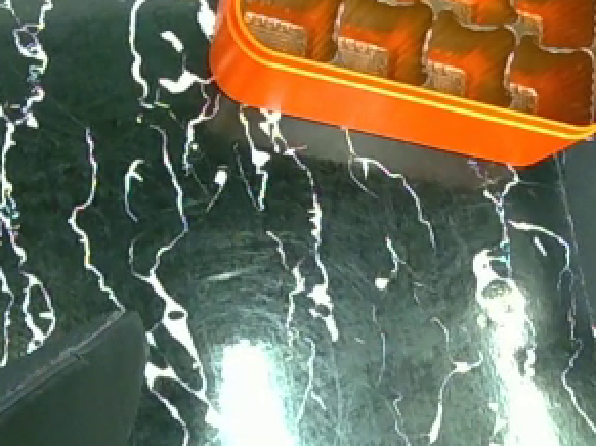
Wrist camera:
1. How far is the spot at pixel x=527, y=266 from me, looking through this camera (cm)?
40.3 cm
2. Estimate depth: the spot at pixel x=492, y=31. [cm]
38.8 cm
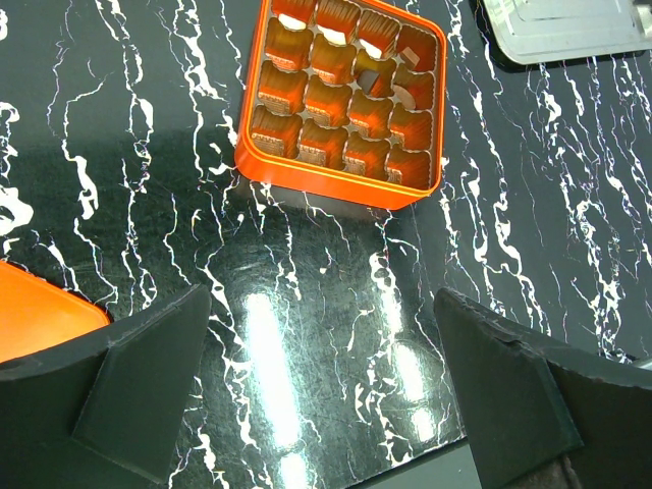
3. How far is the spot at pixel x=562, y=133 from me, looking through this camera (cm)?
52.1 cm
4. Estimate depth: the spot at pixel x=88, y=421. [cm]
7.2 cm
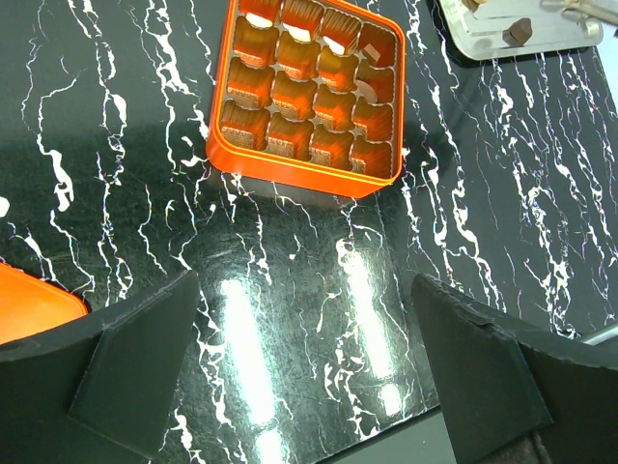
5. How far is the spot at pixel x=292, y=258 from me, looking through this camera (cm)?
37.7 cm
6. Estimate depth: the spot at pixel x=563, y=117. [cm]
57.4 cm
